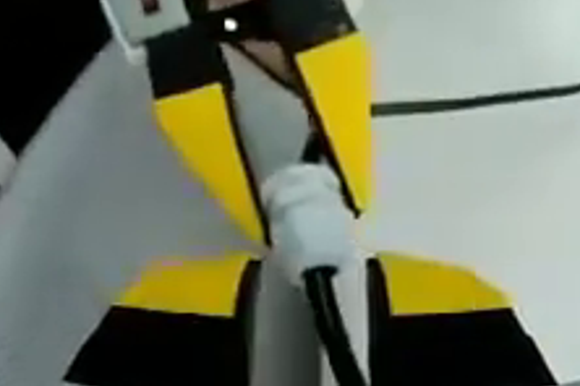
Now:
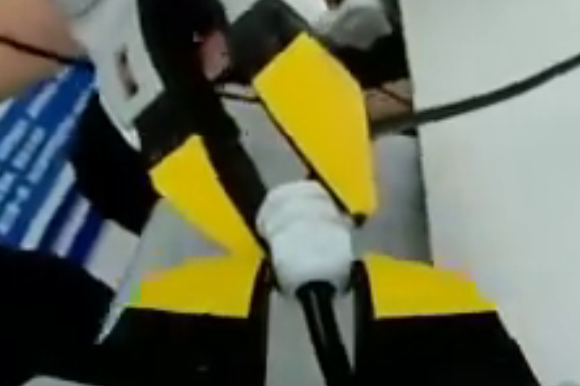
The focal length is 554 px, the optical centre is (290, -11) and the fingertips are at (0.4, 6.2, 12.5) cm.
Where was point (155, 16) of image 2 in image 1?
out of view
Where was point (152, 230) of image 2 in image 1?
[55, 128]
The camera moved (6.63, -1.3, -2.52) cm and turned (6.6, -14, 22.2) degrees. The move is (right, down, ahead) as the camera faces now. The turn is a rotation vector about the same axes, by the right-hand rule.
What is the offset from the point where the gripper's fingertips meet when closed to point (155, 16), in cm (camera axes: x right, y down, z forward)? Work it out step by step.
Match in image 1: out of view, so can't triangulate
Depth ≈ 19.5 cm
Right of the camera ≈ -4.9 cm
Down from the camera ≈ 1.0 cm
Offset = (right, down, depth) - fingertips = (-4.9, 1.0, 19.5) - (0.4, 6.2, 12.5) = (-5.3, -5.2, 7.0) cm
If I closed now, would that point be between the fingertips? no
